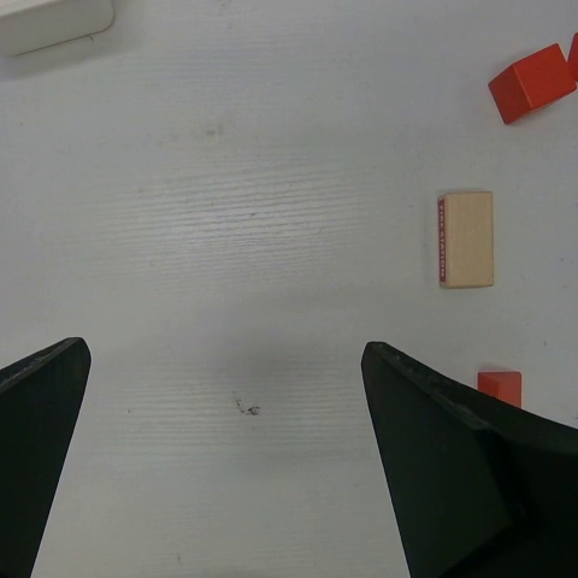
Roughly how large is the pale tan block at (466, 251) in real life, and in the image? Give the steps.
Physical size ≈ 5.9 cm
Opposite edges: (466, 192), (466, 287)
Size in the image = 287 − 192 = 95 px
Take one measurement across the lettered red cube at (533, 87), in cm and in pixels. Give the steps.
Physical size ≈ 3.0 cm
Opposite edges: (520, 60), (543, 106)
Size in the image = √((543 − 520)² + (106 − 60)²) = 51 px
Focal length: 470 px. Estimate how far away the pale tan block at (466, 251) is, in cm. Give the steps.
Depth = focal length × physical size / size in the image = 470 × 5.9 / 95 = 29.2 cm
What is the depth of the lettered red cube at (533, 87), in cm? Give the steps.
Depth = focal length × physical size / size in the image = 470 × 3.0 / 51 = 27.6 cm
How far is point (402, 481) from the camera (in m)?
0.115
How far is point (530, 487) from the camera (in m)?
0.065
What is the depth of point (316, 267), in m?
0.308
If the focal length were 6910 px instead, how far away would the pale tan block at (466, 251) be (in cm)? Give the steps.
Depth = focal length × physical size / size in the image = 6910 × 5.9 / 95 = 429.1 cm
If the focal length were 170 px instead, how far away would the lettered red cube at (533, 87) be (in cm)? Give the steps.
Depth = focal length × physical size / size in the image = 170 × 3.0 / 51 = 10.0 cm
